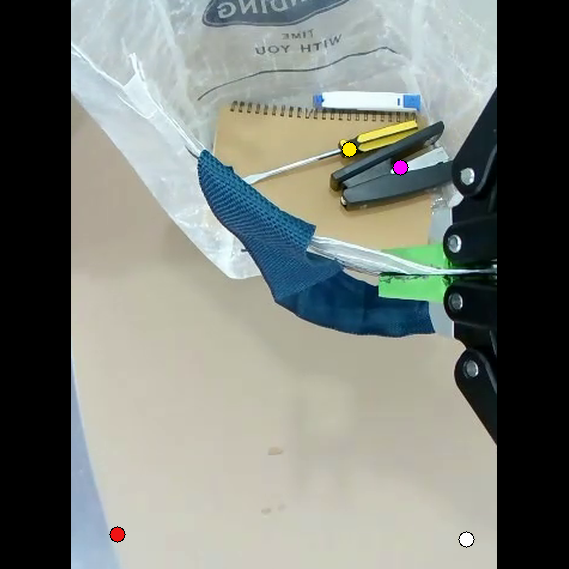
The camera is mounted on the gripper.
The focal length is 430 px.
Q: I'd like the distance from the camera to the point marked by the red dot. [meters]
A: Somewhere near 0.369 m.
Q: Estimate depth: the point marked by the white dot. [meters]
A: The camera is 0.334 m from the point marked by the white dot.
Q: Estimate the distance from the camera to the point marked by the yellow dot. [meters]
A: About 0.356 m.
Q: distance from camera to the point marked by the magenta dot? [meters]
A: I'd estimate 0.348 m.
